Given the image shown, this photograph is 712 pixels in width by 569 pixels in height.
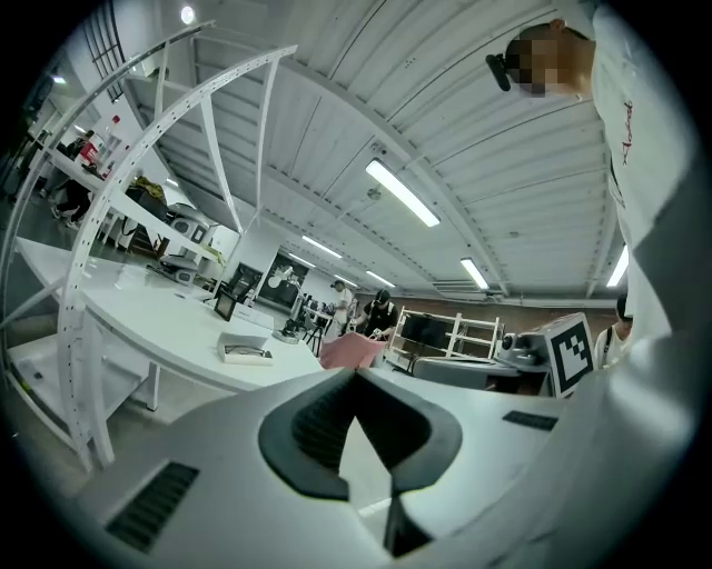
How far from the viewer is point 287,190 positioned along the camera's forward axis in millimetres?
3062

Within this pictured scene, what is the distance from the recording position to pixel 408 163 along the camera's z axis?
150.3 centimetres

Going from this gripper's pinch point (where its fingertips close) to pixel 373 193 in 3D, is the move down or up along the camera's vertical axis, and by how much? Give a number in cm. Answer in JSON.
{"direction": "up", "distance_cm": 115.5}

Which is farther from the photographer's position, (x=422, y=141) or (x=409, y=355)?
(x=409, y=355)

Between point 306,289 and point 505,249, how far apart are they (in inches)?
188.64

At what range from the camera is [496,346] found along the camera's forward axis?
2860 mm

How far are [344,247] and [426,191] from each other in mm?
2861

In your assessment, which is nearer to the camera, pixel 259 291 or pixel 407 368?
pixel 407 368

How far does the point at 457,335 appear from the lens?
3.704 metres

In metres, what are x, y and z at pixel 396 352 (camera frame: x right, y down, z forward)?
(1.263, 2.143, 4.782)

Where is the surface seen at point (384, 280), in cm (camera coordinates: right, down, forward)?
(87.3, -5.2, 491.5)

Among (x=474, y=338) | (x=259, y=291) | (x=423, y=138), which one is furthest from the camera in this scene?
(x=259, y=291)

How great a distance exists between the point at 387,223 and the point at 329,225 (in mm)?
1491

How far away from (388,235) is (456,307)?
2861 mm

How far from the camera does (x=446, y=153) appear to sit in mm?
1418

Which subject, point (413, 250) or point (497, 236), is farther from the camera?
point (413, 250)

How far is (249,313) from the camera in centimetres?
146.4

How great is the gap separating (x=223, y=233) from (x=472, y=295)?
23.686 ft

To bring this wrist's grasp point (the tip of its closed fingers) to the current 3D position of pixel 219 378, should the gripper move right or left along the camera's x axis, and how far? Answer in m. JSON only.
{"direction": "left", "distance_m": 0.314}

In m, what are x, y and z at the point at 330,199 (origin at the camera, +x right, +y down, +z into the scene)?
(-0.452, -1.573, 2.970)

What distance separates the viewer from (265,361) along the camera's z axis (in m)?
0.442

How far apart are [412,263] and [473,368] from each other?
13.877 ft

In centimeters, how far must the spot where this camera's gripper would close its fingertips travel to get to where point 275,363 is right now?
50.7

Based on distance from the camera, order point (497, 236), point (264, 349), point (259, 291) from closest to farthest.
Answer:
point (264, 349), point (497, 236), point (259, 291)

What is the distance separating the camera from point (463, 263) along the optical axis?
103.89 inches

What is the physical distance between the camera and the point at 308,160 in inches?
85.77

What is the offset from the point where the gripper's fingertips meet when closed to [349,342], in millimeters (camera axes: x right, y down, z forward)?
(-64, 622, 1692)
